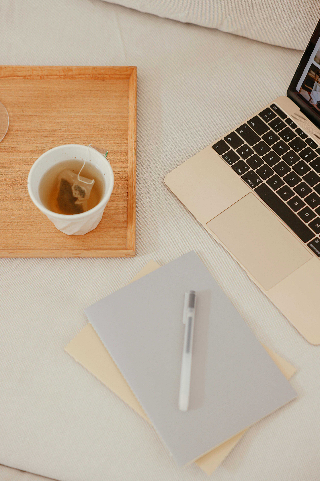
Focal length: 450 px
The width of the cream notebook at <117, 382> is 163 millimeters.
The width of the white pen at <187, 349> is 10 millimeters.
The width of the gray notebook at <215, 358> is 151 millimeters.
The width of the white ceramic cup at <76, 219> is 95 millimeters.
